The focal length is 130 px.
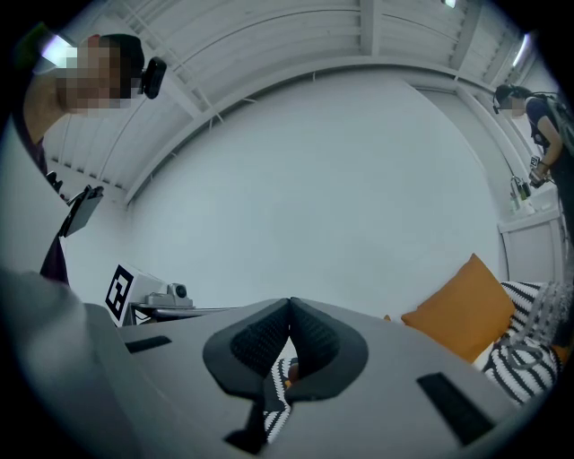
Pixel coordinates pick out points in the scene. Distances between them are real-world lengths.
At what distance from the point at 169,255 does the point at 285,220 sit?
108.4 cm

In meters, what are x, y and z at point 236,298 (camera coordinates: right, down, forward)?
(-0.321, 0.407, 0.726)

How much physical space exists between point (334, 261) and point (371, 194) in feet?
1.325

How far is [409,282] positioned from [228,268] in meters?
1.007

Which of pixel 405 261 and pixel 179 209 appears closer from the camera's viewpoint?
pixel 405 261

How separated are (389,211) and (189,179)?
61.62 inches

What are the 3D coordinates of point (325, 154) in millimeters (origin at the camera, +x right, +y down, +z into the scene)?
(215, -470, 753)

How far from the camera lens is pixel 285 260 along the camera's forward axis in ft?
2.284

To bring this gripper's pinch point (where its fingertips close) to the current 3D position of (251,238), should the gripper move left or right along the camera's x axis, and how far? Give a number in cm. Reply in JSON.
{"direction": "left", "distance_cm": 21.8}

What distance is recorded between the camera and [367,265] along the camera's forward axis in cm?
59.0

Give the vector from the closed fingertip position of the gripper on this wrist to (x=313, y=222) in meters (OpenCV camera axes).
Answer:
(0.128, -0.096, 0.589)

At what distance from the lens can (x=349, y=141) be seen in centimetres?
73.2

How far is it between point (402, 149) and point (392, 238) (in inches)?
23.64

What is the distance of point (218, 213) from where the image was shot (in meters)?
0.870

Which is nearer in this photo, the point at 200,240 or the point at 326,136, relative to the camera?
the point at 326,136

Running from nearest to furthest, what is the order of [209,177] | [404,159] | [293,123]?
[404,159]
[293,123]
[209,177]

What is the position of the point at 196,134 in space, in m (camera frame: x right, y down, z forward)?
(-1.076, -1.121, 1.176)

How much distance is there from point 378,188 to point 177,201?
1.596 m

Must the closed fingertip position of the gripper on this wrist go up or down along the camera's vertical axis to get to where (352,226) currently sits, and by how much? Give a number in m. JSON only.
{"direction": "up", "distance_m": 0.076}

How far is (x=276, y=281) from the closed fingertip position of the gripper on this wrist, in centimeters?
62.3

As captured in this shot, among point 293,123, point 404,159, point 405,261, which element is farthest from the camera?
point 293,123

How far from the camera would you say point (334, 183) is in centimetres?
70.7

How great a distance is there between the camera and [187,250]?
35.10 inches

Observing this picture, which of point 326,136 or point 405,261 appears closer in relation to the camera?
point 405,261

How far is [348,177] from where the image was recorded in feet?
2.271

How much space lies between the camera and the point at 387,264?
56.5 cm

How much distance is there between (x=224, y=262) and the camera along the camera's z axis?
789 millimetres
